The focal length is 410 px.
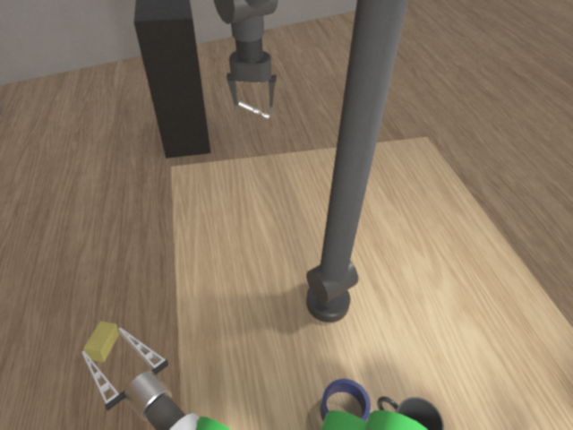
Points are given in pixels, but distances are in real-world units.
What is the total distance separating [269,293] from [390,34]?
68.1 cm

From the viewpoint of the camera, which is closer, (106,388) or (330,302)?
(106,388)

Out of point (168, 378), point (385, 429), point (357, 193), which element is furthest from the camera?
point (168, 378)

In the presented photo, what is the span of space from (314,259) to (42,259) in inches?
55.92

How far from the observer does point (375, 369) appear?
894 mm

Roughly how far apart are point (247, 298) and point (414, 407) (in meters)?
0.43

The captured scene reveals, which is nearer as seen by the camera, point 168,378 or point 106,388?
point 106,388

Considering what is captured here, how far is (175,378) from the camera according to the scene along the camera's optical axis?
1.52 meters

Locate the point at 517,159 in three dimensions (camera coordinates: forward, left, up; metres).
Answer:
(2.478, -1.377, 0.334)

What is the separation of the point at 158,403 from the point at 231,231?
0.54m

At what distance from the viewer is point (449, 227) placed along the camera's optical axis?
1.19 m

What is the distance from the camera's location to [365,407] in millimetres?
799

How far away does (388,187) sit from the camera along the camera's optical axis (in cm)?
129.9

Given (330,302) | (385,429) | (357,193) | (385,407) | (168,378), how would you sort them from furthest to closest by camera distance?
(168,378)
(330,302)
(385,407)
(357,193)
(385,429)

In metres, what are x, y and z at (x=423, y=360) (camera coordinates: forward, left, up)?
(0.911, -0.302, -0.319)

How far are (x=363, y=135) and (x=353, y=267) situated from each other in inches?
14.79

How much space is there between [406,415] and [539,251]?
5.049ft

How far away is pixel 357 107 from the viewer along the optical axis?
58.1cm

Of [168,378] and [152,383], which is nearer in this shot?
[152,383]

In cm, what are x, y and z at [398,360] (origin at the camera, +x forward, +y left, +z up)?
(90.9, -24.6, -31.9)

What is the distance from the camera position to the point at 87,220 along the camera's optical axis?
6.727 ft

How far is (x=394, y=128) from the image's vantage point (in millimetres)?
2666

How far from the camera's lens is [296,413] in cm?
82.8
